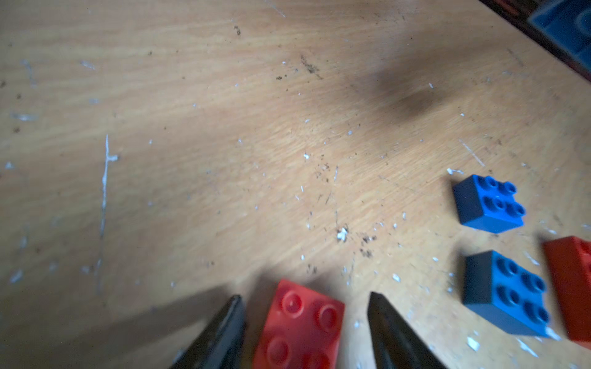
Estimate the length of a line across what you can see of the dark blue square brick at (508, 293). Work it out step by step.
Real size ≈ 3.5 cm
Endpoints: (491, 322), (524, 269)
Size in pixels = √((524 − 491)² + (322 − 269)²) = 62 px
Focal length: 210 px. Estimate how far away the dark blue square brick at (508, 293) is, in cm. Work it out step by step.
Distance = focal length × real size / size in pixels = 210 × 3.5 / 62 = 11.9 cm
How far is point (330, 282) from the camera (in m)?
0.112
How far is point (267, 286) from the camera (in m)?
0.105
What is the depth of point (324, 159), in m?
0.148
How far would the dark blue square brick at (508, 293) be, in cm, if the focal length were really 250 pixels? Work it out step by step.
Distance = focal length × real size / size in pixels = 250 × 3.5 / 62 = 14.1 cm
